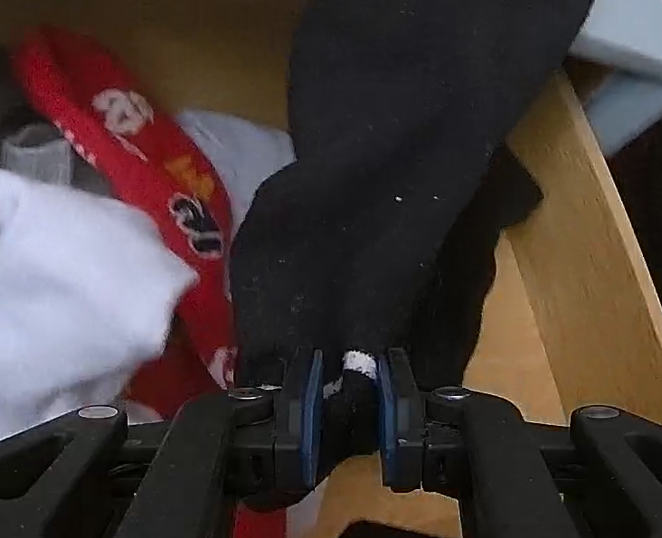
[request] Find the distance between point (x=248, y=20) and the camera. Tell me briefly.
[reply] The distance from the camera to point (x=248, y=20) is 0.306 meters.
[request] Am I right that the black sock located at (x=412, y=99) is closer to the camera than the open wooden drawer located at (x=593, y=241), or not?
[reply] Yes.
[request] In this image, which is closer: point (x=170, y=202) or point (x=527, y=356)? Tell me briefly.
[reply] Looking at point (x=170, y=202) and point (x=527, y=356), the camera sits closer to point (x=170, y=202).
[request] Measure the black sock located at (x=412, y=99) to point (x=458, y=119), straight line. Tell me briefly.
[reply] As the crow flies, the black sock located at (x=412, y=99) to point (x=458, y=119) is 0.014 meters.
